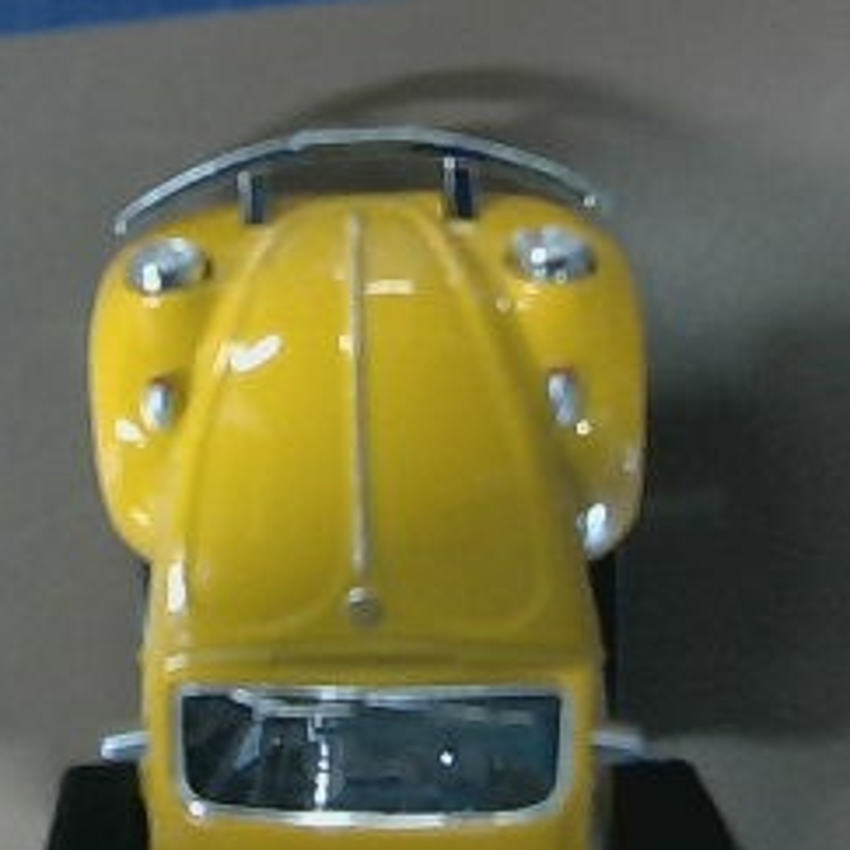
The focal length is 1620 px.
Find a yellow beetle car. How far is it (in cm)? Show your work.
Position in the image: (365, 376)
Edges: (145, 624), (596, 624)
Size in pixels = 596 - 145 = 451 px
True size ~ 3.6 cm
Distance = focal length * true size / size in pixels = 1620 * 3.6 / 451 = 12.9 cm
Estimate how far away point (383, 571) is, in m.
0.129
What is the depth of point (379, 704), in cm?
12.8
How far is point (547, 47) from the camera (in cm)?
15.5
